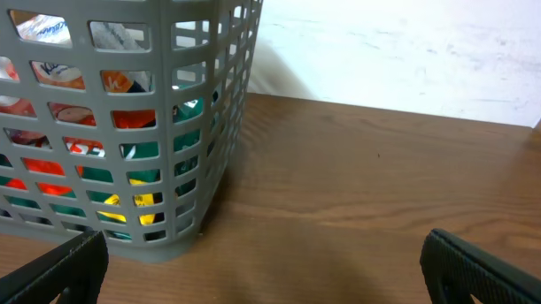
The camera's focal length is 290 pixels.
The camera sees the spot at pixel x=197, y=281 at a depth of 0.258 m.
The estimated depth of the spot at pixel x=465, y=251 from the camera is 0.074 m.
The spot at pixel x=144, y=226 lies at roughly 0.223 m from the camera.
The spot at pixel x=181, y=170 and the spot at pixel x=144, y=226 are 0.060 m apart.
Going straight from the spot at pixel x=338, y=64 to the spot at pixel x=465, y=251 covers 0.550 m.
